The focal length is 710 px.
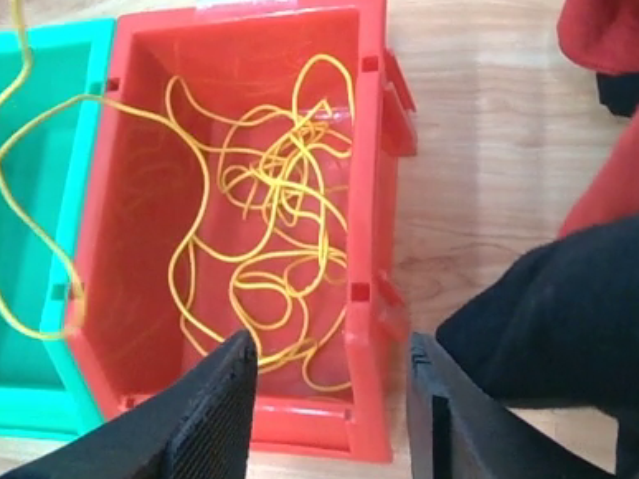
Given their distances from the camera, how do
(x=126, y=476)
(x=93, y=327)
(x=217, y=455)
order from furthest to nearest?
(x=93, y=327), (x=217, y=455), (x=126, y=476)

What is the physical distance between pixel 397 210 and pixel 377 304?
0.093 meters

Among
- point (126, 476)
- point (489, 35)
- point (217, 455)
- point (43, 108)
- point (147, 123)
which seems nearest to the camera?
point (126, 476)

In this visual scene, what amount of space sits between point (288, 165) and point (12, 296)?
17.6 centimetres

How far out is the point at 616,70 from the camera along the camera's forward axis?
286mm

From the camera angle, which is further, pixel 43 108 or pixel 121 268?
pixel 43 108

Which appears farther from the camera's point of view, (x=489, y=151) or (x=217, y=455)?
(x=489, y=151)

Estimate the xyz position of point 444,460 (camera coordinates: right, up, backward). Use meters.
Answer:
(0.017, -0.029, -0.092)

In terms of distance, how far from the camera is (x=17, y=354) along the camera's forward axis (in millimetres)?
373

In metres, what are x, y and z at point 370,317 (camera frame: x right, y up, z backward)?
(0.018, -0.027, -0.239)

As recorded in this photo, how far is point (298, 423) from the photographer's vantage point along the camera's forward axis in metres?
0.272

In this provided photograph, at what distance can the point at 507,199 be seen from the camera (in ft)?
1.039

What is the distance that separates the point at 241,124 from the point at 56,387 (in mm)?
160

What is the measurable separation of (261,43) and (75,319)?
0.137m

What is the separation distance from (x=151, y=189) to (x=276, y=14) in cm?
9.3

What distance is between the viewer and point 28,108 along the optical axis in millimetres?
381

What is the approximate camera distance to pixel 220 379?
4.46 inches

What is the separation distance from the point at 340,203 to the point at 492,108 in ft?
0.287

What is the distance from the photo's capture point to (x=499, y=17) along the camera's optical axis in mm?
346

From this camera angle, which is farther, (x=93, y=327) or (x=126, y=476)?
(x=93, y=327)

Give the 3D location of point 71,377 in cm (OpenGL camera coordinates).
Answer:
(-9.9, -5.5, -28.9)

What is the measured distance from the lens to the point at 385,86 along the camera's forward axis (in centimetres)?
27.2

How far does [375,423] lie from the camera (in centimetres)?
25.9
